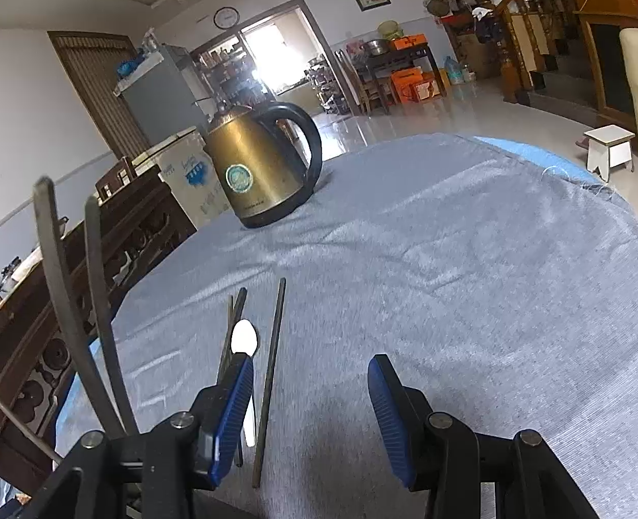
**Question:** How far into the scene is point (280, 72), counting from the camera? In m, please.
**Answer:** 3.991 m

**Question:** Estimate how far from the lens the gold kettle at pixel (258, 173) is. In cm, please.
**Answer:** 50.7 cm

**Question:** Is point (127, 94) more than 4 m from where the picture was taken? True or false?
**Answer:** false

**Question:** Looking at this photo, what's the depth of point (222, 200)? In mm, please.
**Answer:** 2377 mm

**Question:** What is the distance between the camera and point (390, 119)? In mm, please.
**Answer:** 3197 mm

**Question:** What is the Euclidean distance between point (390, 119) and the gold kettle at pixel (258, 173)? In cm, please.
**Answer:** 317.2 cm

